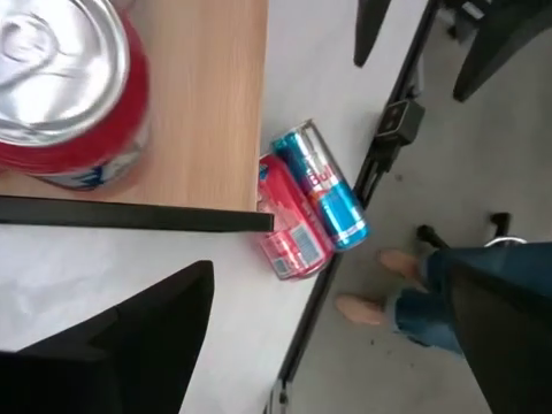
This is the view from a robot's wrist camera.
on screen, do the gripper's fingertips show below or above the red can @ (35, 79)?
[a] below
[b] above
[a] below
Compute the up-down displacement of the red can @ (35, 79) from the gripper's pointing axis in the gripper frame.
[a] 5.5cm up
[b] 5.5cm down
[a] 5.5cm up
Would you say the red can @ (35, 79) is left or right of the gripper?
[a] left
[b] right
[a] left
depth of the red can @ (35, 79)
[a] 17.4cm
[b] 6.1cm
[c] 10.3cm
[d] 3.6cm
[c] 10.3cm
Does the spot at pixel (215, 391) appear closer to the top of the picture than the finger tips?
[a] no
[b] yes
[a] no
